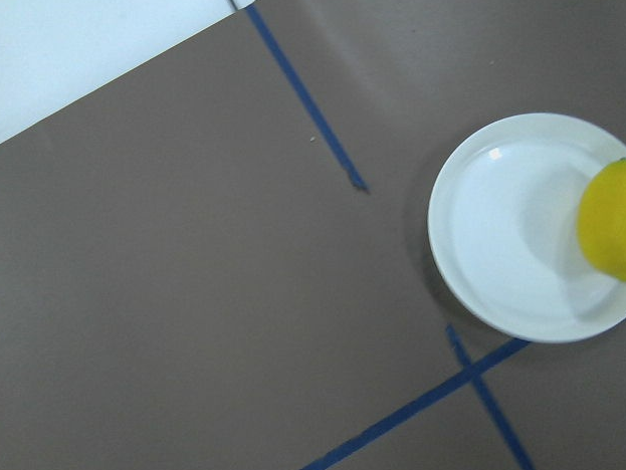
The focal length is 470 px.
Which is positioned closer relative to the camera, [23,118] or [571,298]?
[571,298]

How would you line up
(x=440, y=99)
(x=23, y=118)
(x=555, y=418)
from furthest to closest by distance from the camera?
(x=23, y=118) > (x=440, y=99) > (x=555, y=418)

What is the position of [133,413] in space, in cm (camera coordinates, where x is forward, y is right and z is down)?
(39.1, -15.2, 15.0)

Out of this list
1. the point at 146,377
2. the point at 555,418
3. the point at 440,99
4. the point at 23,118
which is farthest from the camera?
the point at 23,118

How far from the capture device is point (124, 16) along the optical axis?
0.491 m

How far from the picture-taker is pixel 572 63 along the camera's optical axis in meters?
0.429

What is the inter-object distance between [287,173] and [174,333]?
0.175 m

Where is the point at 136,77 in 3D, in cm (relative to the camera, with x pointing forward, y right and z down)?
(46.8, -17.7, -15.8)

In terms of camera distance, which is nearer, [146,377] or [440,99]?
[146,377]

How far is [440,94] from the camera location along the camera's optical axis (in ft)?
1.424

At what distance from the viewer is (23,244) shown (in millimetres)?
437

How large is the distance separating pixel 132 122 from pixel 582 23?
1.441ft

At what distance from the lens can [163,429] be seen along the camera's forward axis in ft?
1.265

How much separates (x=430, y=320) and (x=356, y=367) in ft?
0.239

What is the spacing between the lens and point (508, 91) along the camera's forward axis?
1.405ft

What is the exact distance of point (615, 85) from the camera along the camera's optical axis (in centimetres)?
42.0

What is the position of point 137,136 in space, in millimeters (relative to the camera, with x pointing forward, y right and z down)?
(453, -171, -96)

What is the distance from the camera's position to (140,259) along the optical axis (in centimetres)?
42.4

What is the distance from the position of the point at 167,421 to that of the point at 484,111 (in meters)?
0.387

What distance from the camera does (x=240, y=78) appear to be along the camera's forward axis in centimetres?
45.7

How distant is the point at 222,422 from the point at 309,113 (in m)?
0.285

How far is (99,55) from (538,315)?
19.16 inches

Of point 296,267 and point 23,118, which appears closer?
point 296,267
